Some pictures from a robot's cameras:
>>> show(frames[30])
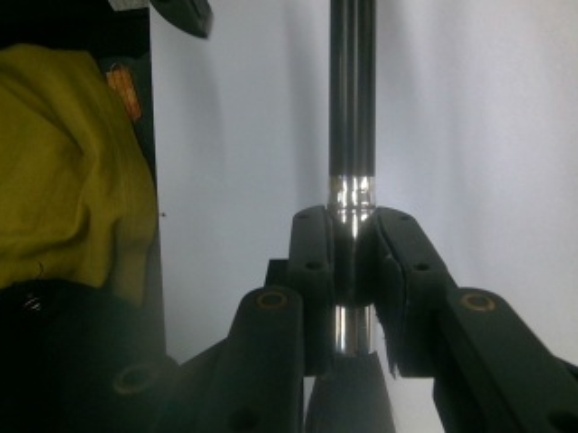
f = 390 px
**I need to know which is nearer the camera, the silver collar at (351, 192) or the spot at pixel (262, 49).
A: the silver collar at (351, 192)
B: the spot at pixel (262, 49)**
A

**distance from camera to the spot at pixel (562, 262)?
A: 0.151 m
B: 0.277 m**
A

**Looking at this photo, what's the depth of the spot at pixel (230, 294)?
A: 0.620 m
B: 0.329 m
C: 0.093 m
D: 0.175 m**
D

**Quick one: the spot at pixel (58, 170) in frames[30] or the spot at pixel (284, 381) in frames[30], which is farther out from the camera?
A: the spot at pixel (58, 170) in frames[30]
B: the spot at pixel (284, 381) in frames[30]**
A

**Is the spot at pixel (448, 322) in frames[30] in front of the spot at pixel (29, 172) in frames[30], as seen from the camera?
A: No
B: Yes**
B

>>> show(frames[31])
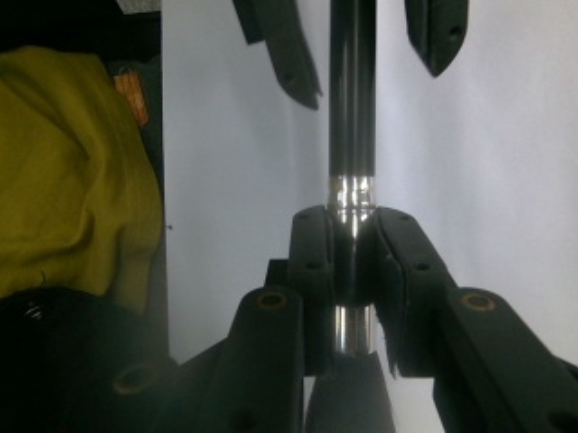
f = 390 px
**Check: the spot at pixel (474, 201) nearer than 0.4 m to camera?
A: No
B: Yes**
B

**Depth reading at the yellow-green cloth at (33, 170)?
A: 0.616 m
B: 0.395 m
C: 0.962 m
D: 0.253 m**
D

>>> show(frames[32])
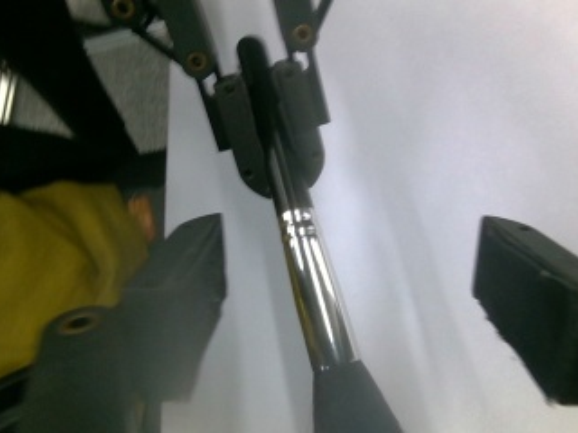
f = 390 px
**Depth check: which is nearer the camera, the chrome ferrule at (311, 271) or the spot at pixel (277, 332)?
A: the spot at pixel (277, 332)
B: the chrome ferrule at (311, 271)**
B

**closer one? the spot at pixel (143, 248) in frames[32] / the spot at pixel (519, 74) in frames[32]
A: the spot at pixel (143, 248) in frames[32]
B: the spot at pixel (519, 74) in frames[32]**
B

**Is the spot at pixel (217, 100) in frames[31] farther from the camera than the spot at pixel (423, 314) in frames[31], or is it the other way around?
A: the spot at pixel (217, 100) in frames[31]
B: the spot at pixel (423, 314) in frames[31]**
A

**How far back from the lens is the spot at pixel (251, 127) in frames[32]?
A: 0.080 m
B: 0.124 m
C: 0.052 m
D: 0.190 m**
B

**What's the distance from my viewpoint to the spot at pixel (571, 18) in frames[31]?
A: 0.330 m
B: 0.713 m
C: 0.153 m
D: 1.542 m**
C

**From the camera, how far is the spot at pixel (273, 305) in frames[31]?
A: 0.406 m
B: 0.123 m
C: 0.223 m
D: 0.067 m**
D

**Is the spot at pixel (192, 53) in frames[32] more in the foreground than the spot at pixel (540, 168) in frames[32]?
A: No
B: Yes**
B

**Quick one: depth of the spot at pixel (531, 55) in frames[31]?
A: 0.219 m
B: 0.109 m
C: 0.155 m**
C

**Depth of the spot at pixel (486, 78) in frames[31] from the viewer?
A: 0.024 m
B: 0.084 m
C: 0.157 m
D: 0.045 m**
C

